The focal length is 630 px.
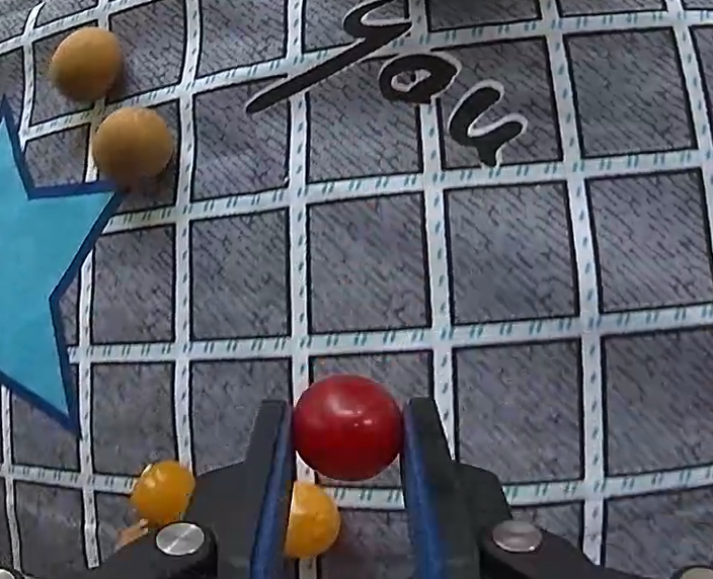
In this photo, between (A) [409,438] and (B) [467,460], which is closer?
(A) [409,438]

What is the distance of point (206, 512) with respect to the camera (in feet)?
0.27

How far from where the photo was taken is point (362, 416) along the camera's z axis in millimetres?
111

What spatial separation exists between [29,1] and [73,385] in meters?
0.17

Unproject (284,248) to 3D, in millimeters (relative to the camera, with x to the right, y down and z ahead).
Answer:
(-21, -12, 181)

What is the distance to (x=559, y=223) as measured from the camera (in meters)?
0.16

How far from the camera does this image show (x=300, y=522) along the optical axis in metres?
0.15

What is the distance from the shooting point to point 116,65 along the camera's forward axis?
0.20 metres

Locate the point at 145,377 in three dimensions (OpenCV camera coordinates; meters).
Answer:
(-0.067, 0.028, 0.189)

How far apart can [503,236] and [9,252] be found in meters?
0.18

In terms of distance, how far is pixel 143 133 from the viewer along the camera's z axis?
0.18m

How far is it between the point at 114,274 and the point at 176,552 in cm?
14.3

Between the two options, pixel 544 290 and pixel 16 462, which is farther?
pixel 16 462

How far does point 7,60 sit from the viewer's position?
221 mm

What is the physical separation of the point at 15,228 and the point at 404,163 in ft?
0.49

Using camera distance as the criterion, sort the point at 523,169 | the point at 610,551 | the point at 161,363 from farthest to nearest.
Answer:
the point at 161,363 > the point at 523,169 > the point at 610,551

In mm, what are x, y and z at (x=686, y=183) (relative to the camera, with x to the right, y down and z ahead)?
(91, -28, 154)

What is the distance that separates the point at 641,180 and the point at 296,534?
133mm

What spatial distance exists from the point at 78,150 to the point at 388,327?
0.13 meters

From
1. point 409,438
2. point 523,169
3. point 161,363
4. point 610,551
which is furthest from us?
point 161,363

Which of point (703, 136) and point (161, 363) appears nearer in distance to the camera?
point (703, 136)

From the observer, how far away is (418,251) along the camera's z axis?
0.559ft

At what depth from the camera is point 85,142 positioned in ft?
0.68
